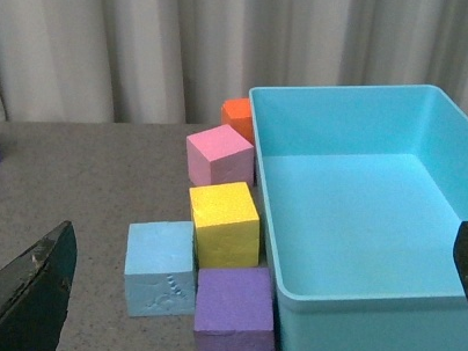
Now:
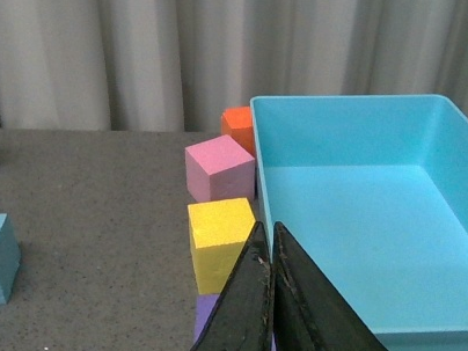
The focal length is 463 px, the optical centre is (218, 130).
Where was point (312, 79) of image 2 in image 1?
[309, 71]
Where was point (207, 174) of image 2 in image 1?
[208, 160]
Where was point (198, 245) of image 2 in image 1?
[199, 224]
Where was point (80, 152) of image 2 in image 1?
[85, 143]
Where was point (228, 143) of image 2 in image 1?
[228, 131]
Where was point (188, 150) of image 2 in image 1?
[189, 138]
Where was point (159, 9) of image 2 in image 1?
[160, 4]
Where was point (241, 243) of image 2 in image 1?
[240, 224]
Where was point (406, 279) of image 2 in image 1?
[398, 259]
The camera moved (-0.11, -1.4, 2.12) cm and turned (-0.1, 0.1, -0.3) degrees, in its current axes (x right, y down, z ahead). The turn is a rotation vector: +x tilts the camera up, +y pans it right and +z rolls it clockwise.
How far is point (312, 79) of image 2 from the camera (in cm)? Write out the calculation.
Match in image 1: (309, 71)
Lens distortion: small
Without the rotation = (309, 71) rotated by (0.1, -0.1, 0.3) degrees = (308, 71)
Shift in y = 71 - 79 = -8 px, too small to triangulate
Depth by eye ≈ 68.7 cm
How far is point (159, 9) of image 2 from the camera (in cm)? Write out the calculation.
Match in image 1: (160, 4)
Lens distortion: small
Without the rotation = (160, 4) rotated by (0.1, -0.1, 0.3) degrees = (160, 3)
Shift in y = 3 - 9 = -6 px, too small to triangulate
Depth by eye ≈ 60.7 cm
